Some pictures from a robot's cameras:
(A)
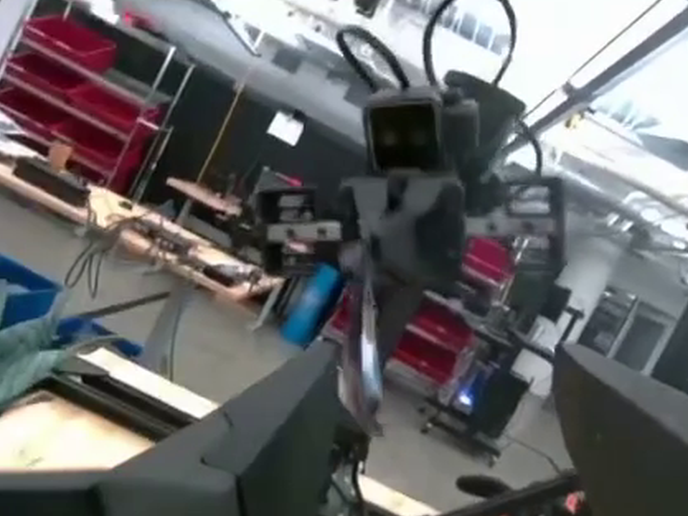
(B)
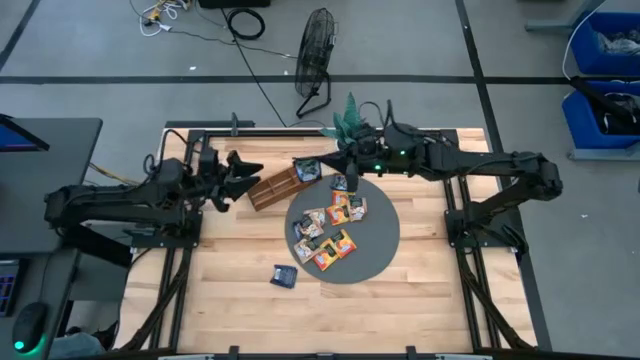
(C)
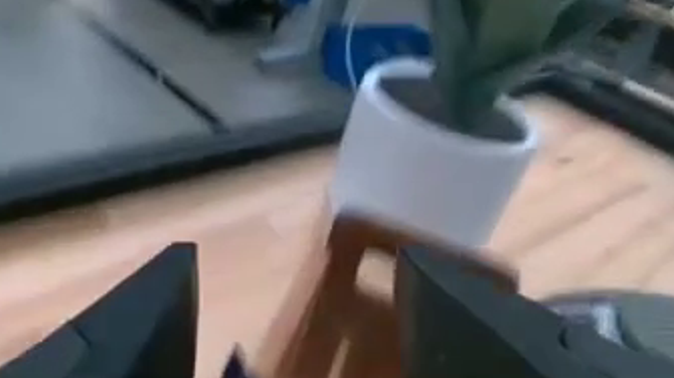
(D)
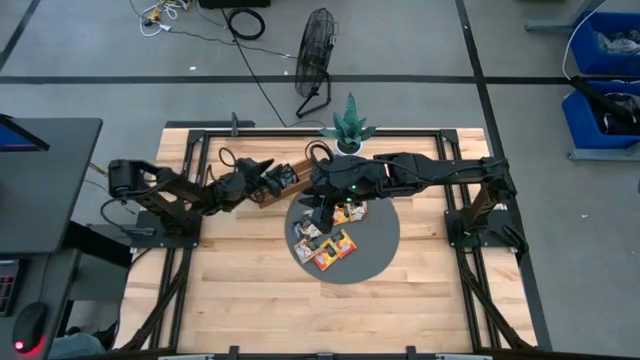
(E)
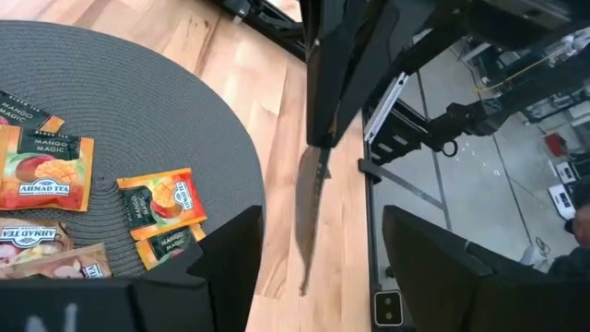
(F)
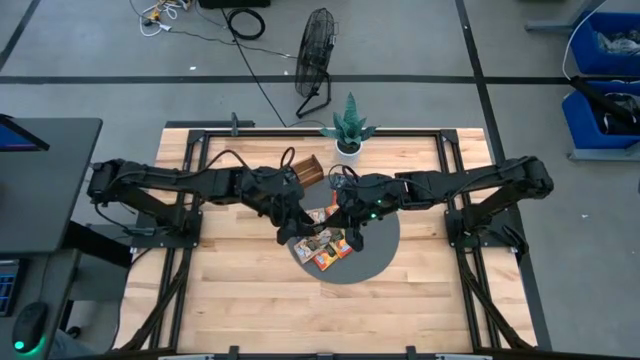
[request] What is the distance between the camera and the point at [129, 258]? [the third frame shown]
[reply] 0.28 meters
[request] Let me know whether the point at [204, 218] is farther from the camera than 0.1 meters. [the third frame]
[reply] Yes
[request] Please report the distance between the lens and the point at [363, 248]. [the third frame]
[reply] 0.23 meters
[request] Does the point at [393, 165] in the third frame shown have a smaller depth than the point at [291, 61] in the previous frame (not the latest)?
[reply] Yes
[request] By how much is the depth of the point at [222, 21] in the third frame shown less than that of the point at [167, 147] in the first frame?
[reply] 1.69 meters
